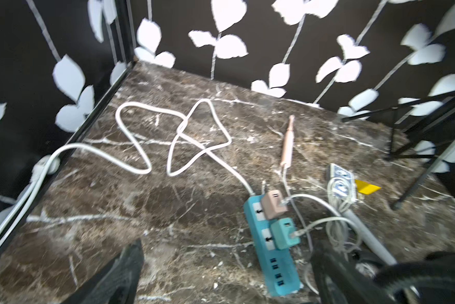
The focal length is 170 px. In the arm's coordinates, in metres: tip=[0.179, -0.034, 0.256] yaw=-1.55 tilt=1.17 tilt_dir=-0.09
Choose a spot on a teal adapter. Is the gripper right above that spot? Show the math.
Teal adapter: at (286, 233)
Going straight down, the gripper lands at: (186, 285)
Offset right in the picture ≈ 0.150 m
Offset up in the picture ≈ 0.061 m
Picture right, in the arm's axes = (cos(yaw), sin(yaw)) = (cos(-1.55), sin(-1.55)) = (0.021, -1.000)
Picture up, in the arm's axes = (-sin(yaw), cos(yaw)) = (1.000, 0.021)
Move = offset right × picture right + offset up × picture up = 0.150 × (0.021, -1.000) + 0.061 × (1.000, 0.021) = (0.064, -0.149) m
Goal = tip + move = (0.179, -0.034) + (0.064, -0.149) = (0.243, -0.183) m
Length of the move = √(0.064² + (-0.149)²) = 0.162 m
Lined up (within 0.02 m)? 0.162 ≥ 0.02, so no
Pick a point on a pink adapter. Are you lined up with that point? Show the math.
Pink adapter: at (274, 204)
Going straight down, the gripper lands at: (186, 285)
Offset right in the picture ≈ 0.138 m
Offset up in the picture ≈ 0.107 m
Picture right, in the arm's axes = (cos(yaw), sin(yaw)) = (cos(-1.55), sin(-1.55)) = (0.021, -1.000)
Picture up, in the arm's axes = (-sin(yaw), cos(yaw)) = (1.000, 0.021)
Move = offset right × picture right + offset up × picture up = 0.138 × (0.021, -1.000) + 0.107 × (1.000, 0.021) = (0.110, -0.136) m
Goal = tip + move = (0.179, -0.034) + (0.110, -0.136) = (0.289, -0.170) m
Length of the move = √(0.110² + (-0.136)²) = 0.175 m
Lined up (within 0.02 m)? 0.175 ≥ 0.02, so no
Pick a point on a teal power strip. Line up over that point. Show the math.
Teal power strip: at (276, 268)
Going straight down, the gripper lands at: (186, 285)
Offset right in the picture ≈ 0.146 m
Offset up in the picture ≈ 0.021 m
Picture right, in the arm's axes = (cos(yaw), sin(yaw)) = (cos(-1.55), sin(-1.55)) = (0.021, -1.000)
Picture up, in the arm's axes = (-sin(yaw), cos(yaw)) = (1.000, 0.021)
Move = offset right × picture right + offset up × picture up = 0.146 × (0.021, -1.000) + 0.021 × (1.000, 0.021) = (0.024, -0.146) m
Goal = tip + move = (0.179, -0.034) + (0.024, -0.146) = (0.203, -0.180) m
Length of the move = √(0.024² + (-0.146)²) = 0.148 m
Lined up to begin with (within 0.02 m)? 0.148 ≥ 0.02, so no
